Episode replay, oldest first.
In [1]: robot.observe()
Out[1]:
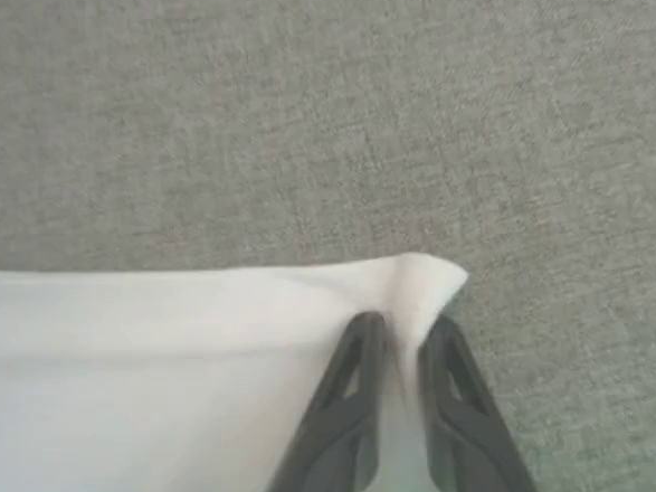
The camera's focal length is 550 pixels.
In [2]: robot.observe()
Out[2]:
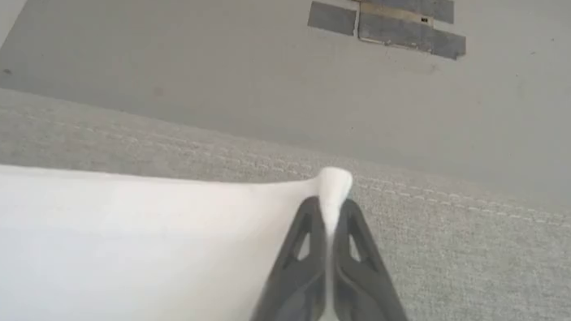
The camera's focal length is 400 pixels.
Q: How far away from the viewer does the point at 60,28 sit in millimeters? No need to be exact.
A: 587
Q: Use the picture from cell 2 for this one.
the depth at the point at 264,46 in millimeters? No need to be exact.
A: 593
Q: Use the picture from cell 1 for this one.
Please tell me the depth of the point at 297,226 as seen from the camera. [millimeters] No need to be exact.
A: 104
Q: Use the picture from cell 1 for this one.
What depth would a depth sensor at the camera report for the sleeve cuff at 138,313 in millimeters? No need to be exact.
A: 104
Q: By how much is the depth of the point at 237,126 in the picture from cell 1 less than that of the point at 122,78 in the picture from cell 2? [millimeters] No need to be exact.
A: 453
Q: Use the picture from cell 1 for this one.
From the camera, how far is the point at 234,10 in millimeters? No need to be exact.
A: 117
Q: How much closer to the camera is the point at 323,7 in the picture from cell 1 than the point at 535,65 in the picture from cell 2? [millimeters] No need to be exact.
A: 497
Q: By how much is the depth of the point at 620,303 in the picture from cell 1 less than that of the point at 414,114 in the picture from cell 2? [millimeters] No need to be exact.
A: 473
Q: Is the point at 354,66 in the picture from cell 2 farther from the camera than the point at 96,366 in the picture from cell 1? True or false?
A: true
